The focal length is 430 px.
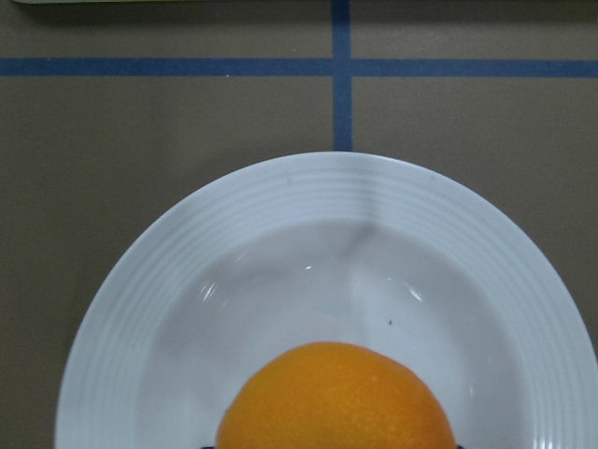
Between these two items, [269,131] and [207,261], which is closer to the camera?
[207,261]

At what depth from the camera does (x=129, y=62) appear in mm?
215

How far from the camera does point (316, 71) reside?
0.216 metres

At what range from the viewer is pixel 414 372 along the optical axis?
195 millimetres

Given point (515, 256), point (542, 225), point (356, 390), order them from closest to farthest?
point (356, 390) → point (515, 256) → point (542, 225)

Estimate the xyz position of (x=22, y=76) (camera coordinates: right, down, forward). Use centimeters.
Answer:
(-13.7, -7.4, 21.4)

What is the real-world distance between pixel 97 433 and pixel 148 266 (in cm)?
7.3

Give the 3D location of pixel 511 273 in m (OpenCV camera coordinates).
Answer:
(0.090, 0.020, 0.183)

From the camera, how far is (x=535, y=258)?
0.598 feet

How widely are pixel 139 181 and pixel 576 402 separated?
21.6cm

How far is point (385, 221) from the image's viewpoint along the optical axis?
0.620ft

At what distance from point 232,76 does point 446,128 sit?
10.9cm

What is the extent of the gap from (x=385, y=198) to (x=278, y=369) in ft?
0.273

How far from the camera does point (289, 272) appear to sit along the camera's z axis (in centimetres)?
20.0

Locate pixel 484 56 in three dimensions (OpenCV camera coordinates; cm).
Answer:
(9.3, -8.6, 21.8)

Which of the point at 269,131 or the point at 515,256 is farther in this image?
the point at 269,131

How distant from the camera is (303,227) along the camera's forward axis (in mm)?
191

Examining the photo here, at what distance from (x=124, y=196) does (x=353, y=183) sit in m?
0.109

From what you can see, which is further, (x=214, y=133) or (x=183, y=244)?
(x=214, y=133)

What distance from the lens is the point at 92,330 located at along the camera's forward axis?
18.2 centimetres

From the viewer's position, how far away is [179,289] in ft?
0.611

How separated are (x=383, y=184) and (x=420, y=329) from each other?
0.226ft

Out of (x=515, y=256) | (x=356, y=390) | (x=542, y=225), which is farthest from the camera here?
(x=542, y=225)
